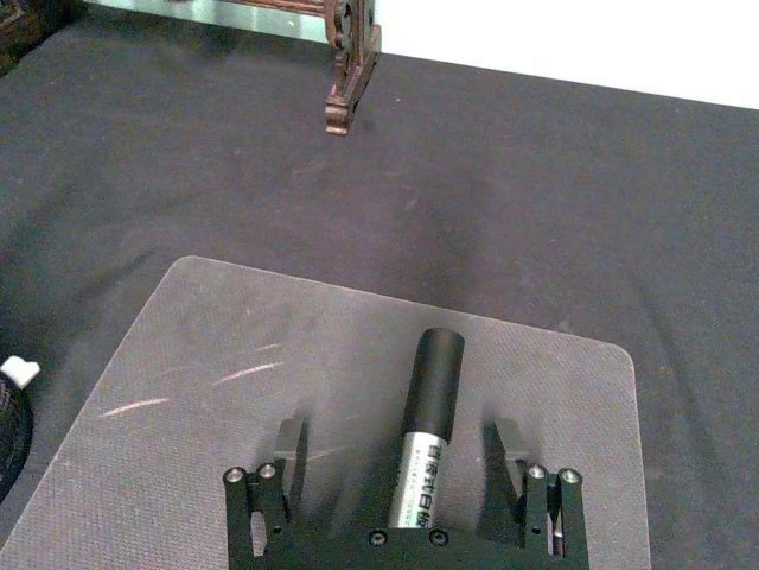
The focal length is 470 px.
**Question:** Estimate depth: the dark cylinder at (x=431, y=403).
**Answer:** 18 cm

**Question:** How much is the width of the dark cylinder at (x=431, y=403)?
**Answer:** 2 cm

